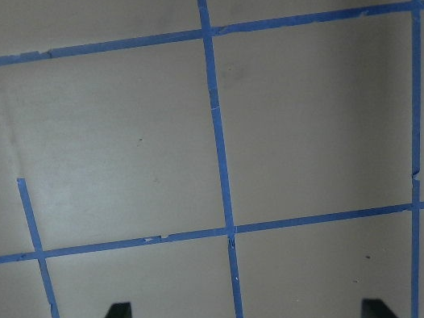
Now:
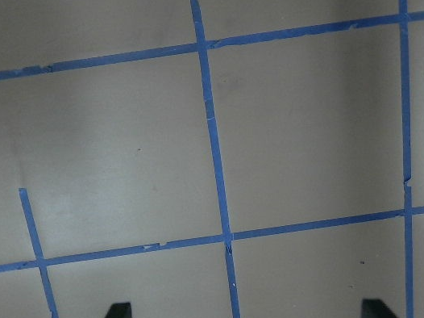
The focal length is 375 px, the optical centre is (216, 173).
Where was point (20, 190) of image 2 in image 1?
[19, 180]
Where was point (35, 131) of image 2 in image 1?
[34, 120]
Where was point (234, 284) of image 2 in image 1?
[236, 278]
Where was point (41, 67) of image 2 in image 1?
[40, 53]
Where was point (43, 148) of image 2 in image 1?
[41, 138]
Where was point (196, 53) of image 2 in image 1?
[200, 40]
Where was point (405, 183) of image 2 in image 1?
[414, 177]
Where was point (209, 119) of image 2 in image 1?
[213, 108]
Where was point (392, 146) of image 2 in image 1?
[401, 138]
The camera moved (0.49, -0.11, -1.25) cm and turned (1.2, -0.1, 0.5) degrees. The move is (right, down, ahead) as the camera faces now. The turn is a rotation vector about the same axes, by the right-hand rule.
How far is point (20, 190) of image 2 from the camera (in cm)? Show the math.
In image 1: (19, 180)
Lens distortion: small
Without the rotation = (19, 180) rotated by (-1.2, 0.1, -0.5) degrees = (20, 190)
Disparity in x = 20 - 20 = 0 px, too small to triangulate
Depth ~ 46.9 cm
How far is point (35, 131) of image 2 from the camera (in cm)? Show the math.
In image 1: (34, 120)
Lens distortion: small
Without the rotation = (34, 120) rotated by (-1.2, 0.1, -0.5) degrees = (35, 130)
Disparity in y = 130 - 131 = -1 px, too small to triangulate
Depth ~ 45.4 cm
